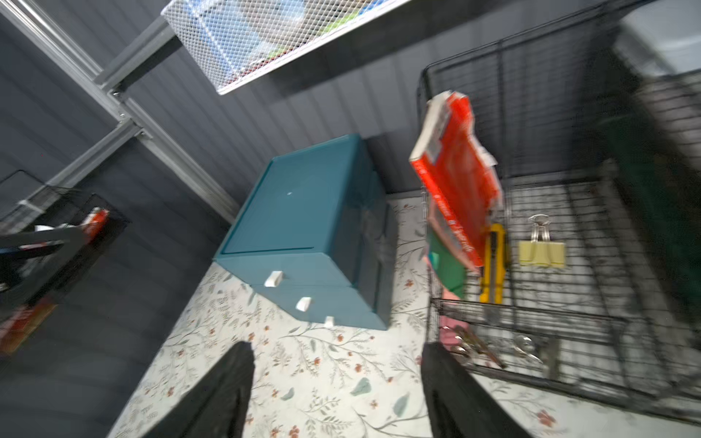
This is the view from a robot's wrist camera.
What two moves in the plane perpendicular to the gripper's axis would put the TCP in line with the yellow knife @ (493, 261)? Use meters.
Shift 0.233m to the right and 0.142m down.
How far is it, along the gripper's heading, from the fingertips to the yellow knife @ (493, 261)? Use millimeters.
I'd say 250mm.
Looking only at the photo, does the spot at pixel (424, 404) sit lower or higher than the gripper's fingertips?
In the photo, the spot at pixel (424, 404) appears lower than the gripper's fingertips.
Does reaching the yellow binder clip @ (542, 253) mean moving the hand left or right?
Right, judging by the image.
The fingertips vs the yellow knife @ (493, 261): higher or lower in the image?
The fingertips are lower in the image.
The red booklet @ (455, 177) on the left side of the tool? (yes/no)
No
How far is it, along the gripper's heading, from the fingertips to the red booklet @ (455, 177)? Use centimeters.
That'd be 24.9cm.
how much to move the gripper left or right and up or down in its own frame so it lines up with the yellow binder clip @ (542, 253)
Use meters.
Shift 0.300m to the right and 0.124m down.
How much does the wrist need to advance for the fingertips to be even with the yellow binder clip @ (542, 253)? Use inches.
9.7in in the pointing direction.
